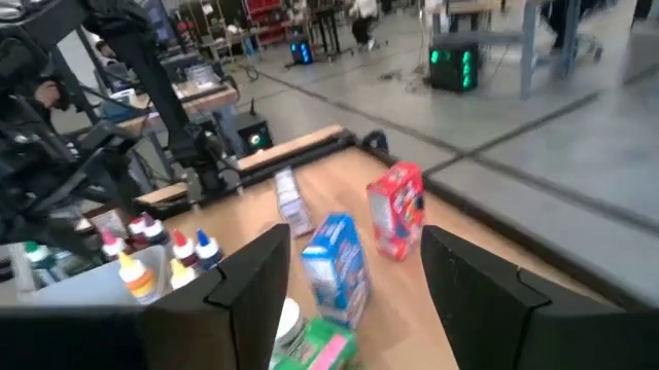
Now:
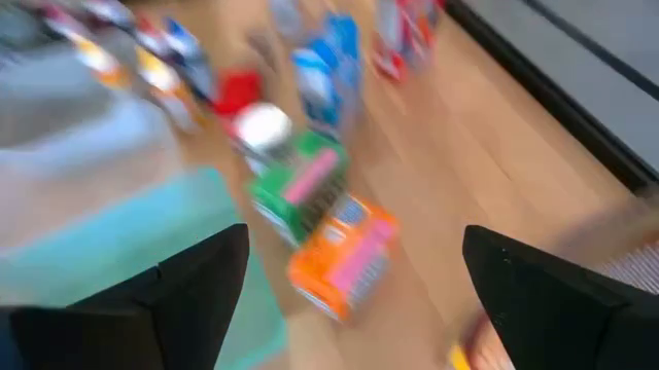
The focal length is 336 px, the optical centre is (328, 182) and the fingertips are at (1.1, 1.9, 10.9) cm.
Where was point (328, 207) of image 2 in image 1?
out of view
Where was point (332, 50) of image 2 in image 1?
[334, 242]
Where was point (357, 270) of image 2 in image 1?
out of view
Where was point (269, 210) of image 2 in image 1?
out of view
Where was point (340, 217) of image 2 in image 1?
out of view
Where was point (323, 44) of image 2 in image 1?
[327, 238]
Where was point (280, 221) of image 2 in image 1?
out of view
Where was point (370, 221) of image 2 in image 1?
out of view
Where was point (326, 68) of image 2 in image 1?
[331, 258]
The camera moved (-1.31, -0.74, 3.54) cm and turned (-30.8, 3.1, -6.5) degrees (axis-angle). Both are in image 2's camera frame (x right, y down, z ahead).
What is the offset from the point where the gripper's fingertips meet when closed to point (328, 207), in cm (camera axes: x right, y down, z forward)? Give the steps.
In image 1: out of view, so can't triangulate
Depth ≈ 30.6 cm
Right of the camera = (x − centre x) × depth ÷ focal length = (328 − 328) × 30.6 ÷ 336 = 0.0 cm
Down from the camera = (y − centre y) × depth ÷ focal length = (207 − 182) × 30.6 ÷ 336 = 2.3 cm
From the fingertips = (right, down, depth) − fingertips = (0.0, 2.3, 30.6) − (1.1, 1.9, 10.9) = (-1.1, 0.4, 19.7) cm
Would the fingertips close on that exact spot? no
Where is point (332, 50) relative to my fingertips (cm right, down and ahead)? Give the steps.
In image 1: (334, 242)
Lens distortion: small
Corrected for the turn = (334, 242) rotated by (30.8, -3.1, 6.5) degrees = (319, 55)
Shift in x = 319 − 332 = -13 px
Pixels from centre = 319 − 328 = -9 px
Depth = (focal length × move right − pixels from centre × move ahead) ÷ shift = (336 × (-1.31) − (-9) × 3.54) ÷ (-13) = (-440.16 − (-31.86)) ÷ (-13) = -408.3 ÷ (-13) = 31.4 cm
Right of the camera = (x − centre x) × depth ÷ focal length = (332 − 328) × 31.4 ÷ 336 = 0.4 cm
Down from the camera = (y − centre y) × depth ÷ focal length = (50 − 182) × 31.4 ÷ 336 = -12.3 cm
From the fingertips = (right, down, depth) − fingertips = (0.4, -12.3, 31.4) − (1.1, 1.9, 10.9) = (-0.7, -14.2, 20.5) cm
Would the fingertips close on that exact spot? no
